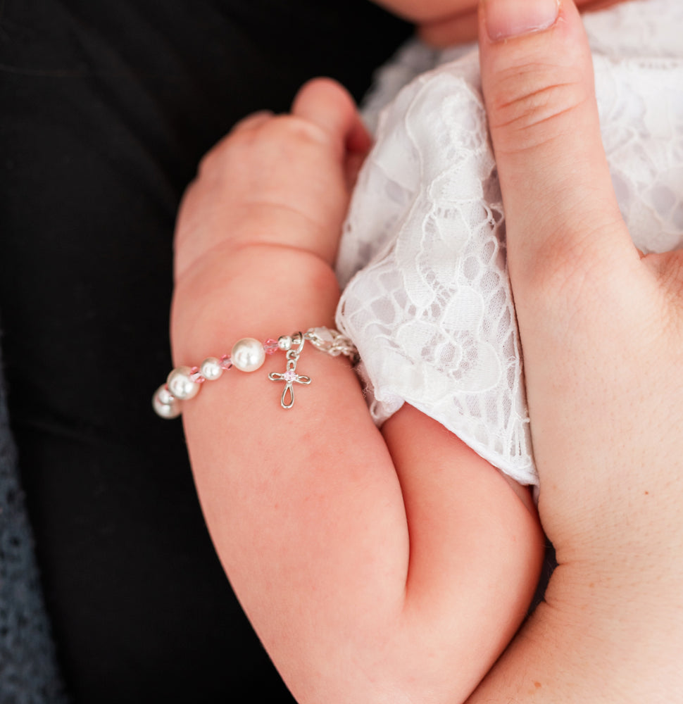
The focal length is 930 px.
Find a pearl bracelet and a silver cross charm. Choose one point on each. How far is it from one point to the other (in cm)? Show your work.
Pearl bracelet: pixel (251, 362), depth ≈ 16.5 cm
Silver cross charm: pixel (291, 372), depth ≈ 16.6 cm
Offset in the image plane ≈ 0.7 cm
Depth offset = 16.6 − 16.5 = 0.1 cm
Straight-line distance = √(offset in the image plane² + depth offset²) = √(0.7² + 0.1²) = 0.7 cm
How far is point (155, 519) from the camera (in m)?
0.193
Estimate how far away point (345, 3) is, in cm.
24.1
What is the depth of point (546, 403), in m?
0.151
